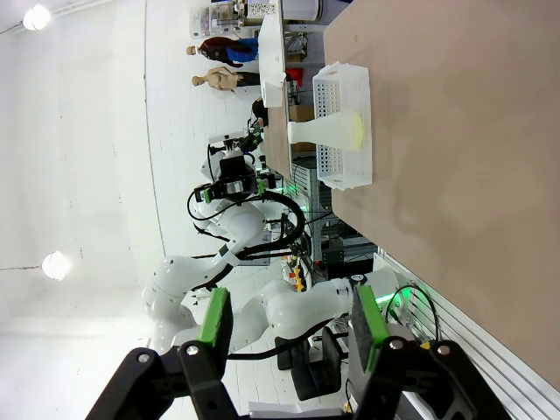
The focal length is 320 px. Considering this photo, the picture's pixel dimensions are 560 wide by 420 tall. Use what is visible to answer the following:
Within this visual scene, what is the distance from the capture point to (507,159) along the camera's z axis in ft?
1.003

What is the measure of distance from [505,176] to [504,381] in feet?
1.384

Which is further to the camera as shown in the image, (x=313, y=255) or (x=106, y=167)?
(x=106, y=167)

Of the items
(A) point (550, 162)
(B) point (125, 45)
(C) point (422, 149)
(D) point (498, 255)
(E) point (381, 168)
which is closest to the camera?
(A) point (550, 162)

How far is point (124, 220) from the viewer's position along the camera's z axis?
4.643m

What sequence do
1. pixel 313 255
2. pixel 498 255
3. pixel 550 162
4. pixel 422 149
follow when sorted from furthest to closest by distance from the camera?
pixel 313 255
pixel 422 149
pixel 498 255
pixel 550 162

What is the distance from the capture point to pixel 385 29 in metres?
0.532

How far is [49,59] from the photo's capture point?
11.871ft

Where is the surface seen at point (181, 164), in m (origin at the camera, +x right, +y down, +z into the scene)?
(-1.573, -0.796, 4.794)

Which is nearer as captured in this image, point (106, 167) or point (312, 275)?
point (312, 275)

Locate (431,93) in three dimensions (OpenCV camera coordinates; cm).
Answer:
(23.8, -19.3, 43.6)

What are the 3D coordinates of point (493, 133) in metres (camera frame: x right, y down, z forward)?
(0.265, -0.103, 0.325)

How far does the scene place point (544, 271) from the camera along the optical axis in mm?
258

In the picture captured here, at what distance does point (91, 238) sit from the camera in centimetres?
450.4

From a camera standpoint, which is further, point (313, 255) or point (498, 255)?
point (313, 255)

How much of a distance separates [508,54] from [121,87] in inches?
200.60

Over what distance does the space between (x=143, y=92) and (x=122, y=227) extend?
2.170 m

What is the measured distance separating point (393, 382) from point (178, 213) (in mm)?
5172

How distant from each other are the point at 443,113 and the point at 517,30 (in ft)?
0.623

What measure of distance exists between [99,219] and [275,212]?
385.1 centimetres

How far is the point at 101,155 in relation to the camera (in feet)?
14.129

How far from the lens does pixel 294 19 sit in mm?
3570

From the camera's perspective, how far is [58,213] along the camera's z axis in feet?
13.851
